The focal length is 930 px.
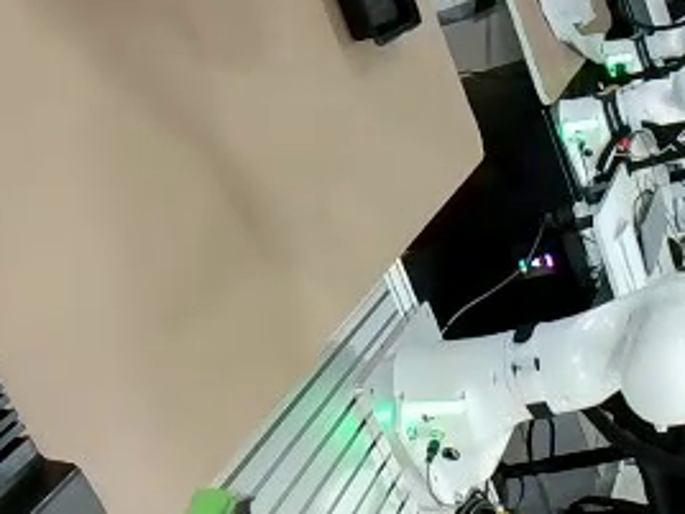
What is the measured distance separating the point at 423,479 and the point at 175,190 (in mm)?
583

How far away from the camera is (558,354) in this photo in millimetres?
1038

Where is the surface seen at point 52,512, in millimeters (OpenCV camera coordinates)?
(-142, 121, 421)

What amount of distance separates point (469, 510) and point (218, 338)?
2.145ft

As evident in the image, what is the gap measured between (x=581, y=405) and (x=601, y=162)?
3.713 ft

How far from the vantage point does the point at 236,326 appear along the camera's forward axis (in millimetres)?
660

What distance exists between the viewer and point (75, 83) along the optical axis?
1.868 feet

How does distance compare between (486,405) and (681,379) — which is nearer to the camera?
(681,379)

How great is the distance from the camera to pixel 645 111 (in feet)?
6.529

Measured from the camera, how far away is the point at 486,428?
1085 mm

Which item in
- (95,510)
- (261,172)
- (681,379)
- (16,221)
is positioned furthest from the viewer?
(681,379)

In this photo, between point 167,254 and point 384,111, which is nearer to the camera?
point 167,254

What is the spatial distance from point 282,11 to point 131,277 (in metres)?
0.342

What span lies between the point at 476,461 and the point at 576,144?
3.710 feet

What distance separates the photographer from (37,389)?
0.491 meters

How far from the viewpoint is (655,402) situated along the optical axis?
36.72 inches

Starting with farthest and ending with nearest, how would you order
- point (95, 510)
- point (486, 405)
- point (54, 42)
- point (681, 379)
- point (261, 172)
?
point (486, 405)
point (681, 379)
point (261, 172)
point (54, 42)
point (95, 510)

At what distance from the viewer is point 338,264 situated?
0.806 metres

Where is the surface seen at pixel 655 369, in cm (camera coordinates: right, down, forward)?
(32.4, 11.9, 92.4)

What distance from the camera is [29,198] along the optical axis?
0.517 metres

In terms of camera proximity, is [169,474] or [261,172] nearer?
[169,474]

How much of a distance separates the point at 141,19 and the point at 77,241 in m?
0.186

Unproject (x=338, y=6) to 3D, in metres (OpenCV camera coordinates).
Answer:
(-0.009, -0.252, 0.914)
